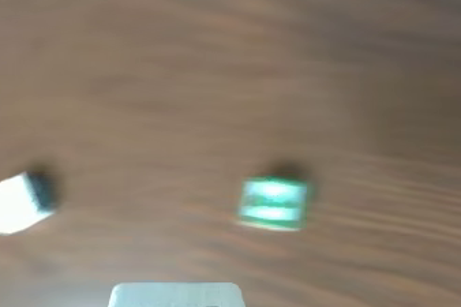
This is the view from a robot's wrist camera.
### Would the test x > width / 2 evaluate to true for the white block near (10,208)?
no

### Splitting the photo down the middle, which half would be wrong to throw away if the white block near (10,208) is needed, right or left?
left

